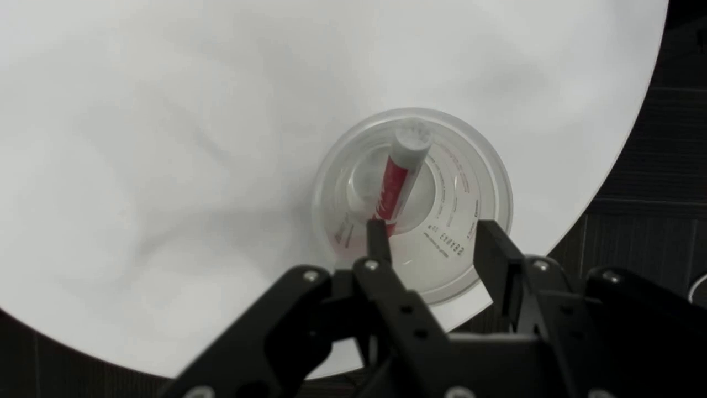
* **range to the cup at (422, 208) (cm):** 28.8
* **range to the marker at (394, 185) (cm):** 21.2
* **camera-to-point at (341, 98) distance (cm):** 28.7
* **measured distance the table at (193, 165) to the cup at (422, 208) (cm):** 16.7
* **distance camera to the point at (79, 248) (cm):** 29.7
* **the table at (193, 165) camera depth (cm):** 29.1
* **the point at (79, 260) camera depth (cm):** 29.8
* **distance the point at (372, 105) to the marker at (394, 185) (cm):** 9.7
